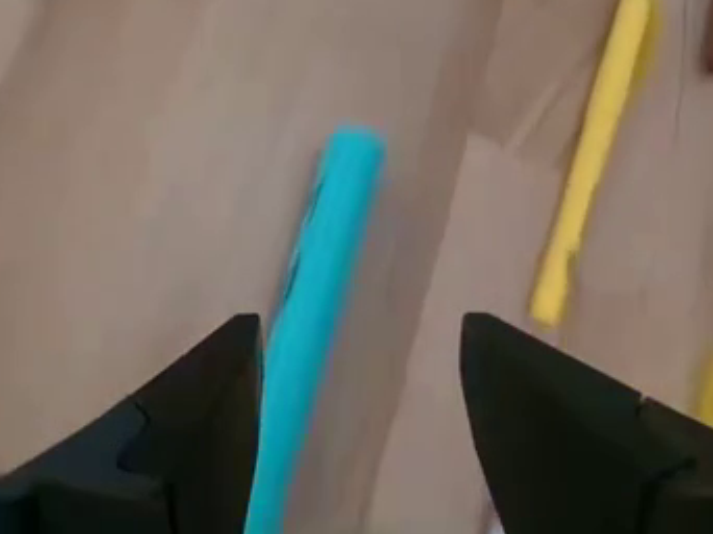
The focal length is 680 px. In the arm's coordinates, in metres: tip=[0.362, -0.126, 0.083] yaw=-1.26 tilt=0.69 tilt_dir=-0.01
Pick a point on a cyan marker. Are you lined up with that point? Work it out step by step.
Cyan marker: pixel (311, 330)
Going straight down, the gripper lands at: (273, 384)
Offset right in the image: about 0.011 m
Offset up in the image: about 0.014 m
Image right, in the arm's axes = (cos(yaw), sin(yaw)) = (cos(-1.26), sin(-1.26)) = (0.306, -0.952)
Image up, in the arm's axes = (-sin(yaw), cos(yaw)) = (0.952, 0.306)
Move = offset right * image right + offset up * image up = 0.011 * (0.306, -0.952) + 0.014 * (0.952, 0.306) = (0.017, -0.006) m
Target = tip + move = (0.362, -0.126) + (0.017, -0.006) = (0.379, -0.132) m
Length of the move = sqrt(0.017^2 + (-0.006)^2) = 0.018 m
Lined up (within 0.02 m)? 0.018 < 0.02, so yes
